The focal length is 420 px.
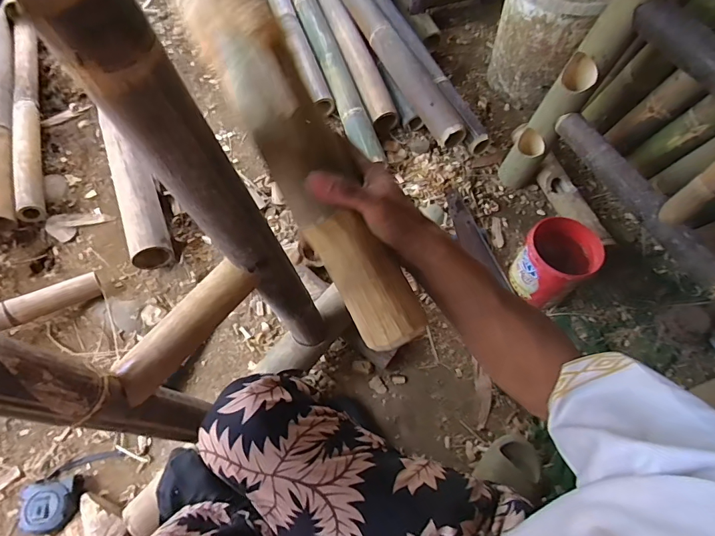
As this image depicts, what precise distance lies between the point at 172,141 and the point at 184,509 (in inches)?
21.80

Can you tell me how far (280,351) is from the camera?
2.453ft

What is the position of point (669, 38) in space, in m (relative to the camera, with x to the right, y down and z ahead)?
(0.516, -0.379, 0.691)

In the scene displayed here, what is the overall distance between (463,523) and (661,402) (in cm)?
25.6

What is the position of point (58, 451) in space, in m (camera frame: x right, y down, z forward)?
(-0.543, 0.333, 0.760)

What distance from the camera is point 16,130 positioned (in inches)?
39.13

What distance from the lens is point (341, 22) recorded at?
4.059ft

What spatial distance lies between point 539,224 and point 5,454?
108.2cm

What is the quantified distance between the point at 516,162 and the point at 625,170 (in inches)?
10.23

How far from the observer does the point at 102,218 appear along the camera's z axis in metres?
0.983

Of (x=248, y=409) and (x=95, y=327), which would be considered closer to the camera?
(x=248, y=409)

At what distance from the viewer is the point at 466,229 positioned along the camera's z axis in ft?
3.225

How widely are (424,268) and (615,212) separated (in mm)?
884

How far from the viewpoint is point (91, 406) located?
40.1cm

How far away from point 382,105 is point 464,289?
0.816 m

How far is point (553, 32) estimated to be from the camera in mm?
990

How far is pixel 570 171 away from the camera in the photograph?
1095mm

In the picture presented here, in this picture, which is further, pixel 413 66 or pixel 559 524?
pixel 413 66

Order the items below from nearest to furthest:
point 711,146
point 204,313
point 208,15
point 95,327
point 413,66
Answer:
point 208,15
point 204,313
point 711,146
point 95,327
point 413,66

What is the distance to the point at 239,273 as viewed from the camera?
0.491m

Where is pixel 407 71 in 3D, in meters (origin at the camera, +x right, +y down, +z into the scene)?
(0.129, -0.503, 1.069)

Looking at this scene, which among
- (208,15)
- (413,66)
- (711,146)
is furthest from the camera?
(413,66)
